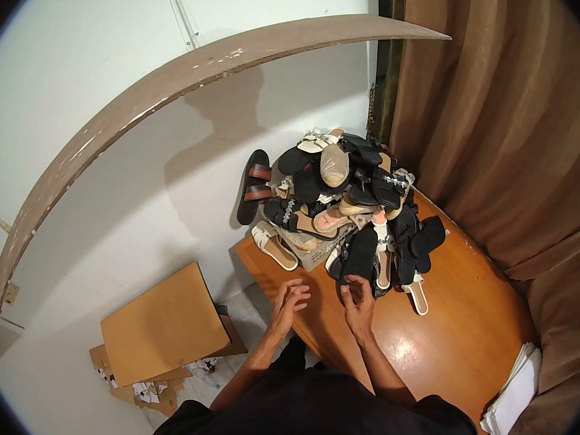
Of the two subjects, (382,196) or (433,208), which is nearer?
(382,196)

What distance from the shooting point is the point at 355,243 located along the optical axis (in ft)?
2.450

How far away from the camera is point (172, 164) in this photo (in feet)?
1.894

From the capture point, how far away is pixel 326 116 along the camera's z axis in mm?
792

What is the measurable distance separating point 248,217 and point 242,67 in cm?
59.9

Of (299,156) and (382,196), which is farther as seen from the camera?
(299,156)

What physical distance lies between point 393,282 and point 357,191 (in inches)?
14.00

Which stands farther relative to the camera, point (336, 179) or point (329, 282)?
point (329, 282)

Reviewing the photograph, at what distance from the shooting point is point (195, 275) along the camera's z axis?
0.863 m

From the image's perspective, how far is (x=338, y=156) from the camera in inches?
26.58

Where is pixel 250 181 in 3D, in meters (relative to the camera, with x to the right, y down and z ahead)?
(-0.131, -0.120, 0.729)

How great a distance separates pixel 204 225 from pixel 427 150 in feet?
3.046

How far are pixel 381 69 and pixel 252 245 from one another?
85.9cm

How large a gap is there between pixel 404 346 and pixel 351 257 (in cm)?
38.1

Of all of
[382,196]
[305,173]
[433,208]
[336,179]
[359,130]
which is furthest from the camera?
[359,130]

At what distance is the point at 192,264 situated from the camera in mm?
916

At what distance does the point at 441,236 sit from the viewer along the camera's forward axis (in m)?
0.739

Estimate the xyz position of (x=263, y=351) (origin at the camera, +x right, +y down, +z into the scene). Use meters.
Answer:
(-0.056, 0.274, 0.394)

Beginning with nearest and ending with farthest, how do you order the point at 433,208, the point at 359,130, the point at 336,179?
the point at 336,179, the point at 433,208, the point at 359,130

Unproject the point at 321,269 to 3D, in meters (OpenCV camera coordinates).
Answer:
(0.115, 0.190, 0.788)

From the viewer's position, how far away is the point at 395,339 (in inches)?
24.27

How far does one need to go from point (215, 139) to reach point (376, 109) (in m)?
0.657

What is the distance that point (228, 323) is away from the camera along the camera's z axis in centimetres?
129.1
